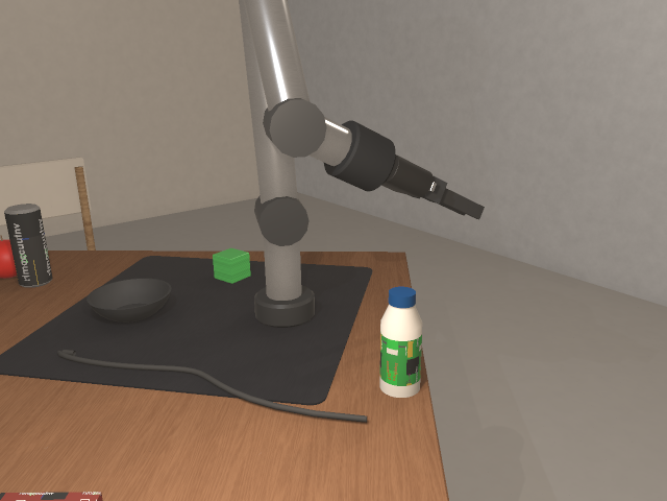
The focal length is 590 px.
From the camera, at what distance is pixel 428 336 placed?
2.570m

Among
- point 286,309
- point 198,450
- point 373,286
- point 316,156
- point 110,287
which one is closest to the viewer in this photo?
point 198,450

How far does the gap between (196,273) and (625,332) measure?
7.175ft

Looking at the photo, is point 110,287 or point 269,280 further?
point 110,287

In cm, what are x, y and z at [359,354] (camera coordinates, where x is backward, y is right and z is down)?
(-76.2, 3.3, 13.4)

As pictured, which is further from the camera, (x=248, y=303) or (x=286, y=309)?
(x=248, y=303)

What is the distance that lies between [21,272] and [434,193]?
2.265 feet

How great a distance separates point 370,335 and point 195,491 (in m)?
0.345

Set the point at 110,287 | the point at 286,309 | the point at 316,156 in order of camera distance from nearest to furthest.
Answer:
the point at 316,156 → the point at 286,309 → the point at 110,287

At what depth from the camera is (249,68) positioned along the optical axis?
29.10 inches

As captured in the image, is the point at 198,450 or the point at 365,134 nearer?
the point at 198,450

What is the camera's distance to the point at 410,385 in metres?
0.663

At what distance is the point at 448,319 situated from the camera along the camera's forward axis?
2.724 m

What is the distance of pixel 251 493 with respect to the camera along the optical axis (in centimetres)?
52.7

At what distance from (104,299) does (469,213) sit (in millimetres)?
558

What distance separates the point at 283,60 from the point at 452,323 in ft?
7.101

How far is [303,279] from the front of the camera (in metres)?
1.006

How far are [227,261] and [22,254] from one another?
33.6 cm

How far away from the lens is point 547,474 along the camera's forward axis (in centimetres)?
173.6

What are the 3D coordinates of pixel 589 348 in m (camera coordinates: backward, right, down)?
(-2.452, 1.063, 0.405)

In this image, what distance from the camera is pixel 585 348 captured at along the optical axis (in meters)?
2.452

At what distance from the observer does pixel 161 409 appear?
651 mm

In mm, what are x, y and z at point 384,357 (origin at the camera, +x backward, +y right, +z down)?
(-662, 57, 120)
